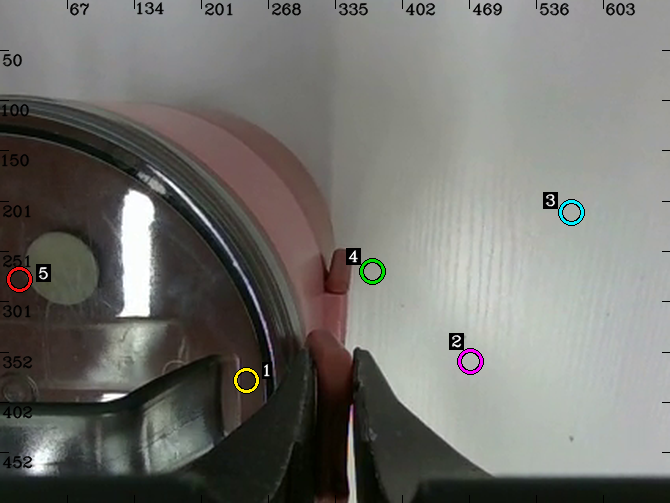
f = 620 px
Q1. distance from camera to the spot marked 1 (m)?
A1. It's 0.161 meters away.

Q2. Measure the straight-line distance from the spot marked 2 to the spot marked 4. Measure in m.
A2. Roughly 0.074 meters in a straight line.

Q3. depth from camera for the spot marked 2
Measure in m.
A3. The spot marked 2 sits about 0.335 meters away.

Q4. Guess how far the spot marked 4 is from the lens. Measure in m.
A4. Looks like 0.328 meters.

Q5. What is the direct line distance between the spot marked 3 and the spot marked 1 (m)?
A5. About 0.217 meters, straight-line.

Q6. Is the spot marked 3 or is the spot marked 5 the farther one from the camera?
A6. The spot marked 3 is further away.

